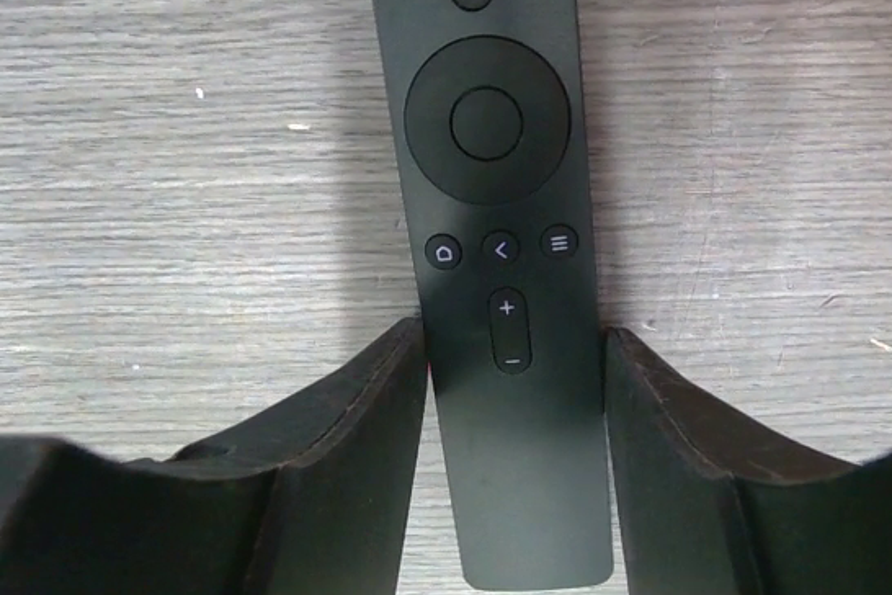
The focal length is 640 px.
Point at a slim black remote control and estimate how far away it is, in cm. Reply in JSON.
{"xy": [474, 4], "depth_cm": 11.6}
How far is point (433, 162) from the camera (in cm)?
12.5
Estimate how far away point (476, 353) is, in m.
0.139
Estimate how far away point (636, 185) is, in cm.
14.0
